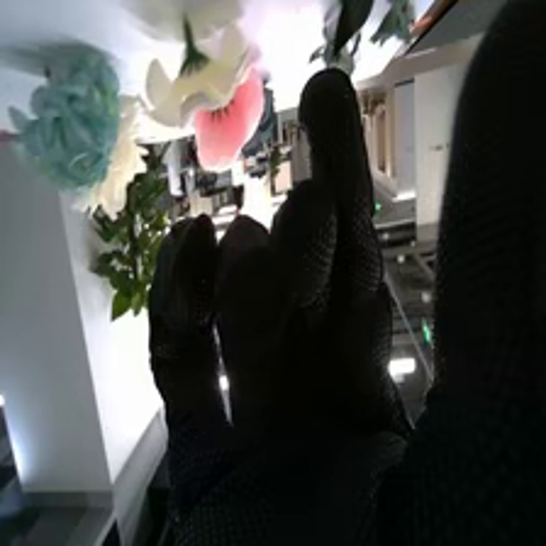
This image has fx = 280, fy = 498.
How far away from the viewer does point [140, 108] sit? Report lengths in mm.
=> The depth is 203 millimetres.
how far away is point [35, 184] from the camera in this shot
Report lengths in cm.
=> Around 261.6 centimetres.
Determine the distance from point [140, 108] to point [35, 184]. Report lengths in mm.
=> Just about 3292 millimetres.
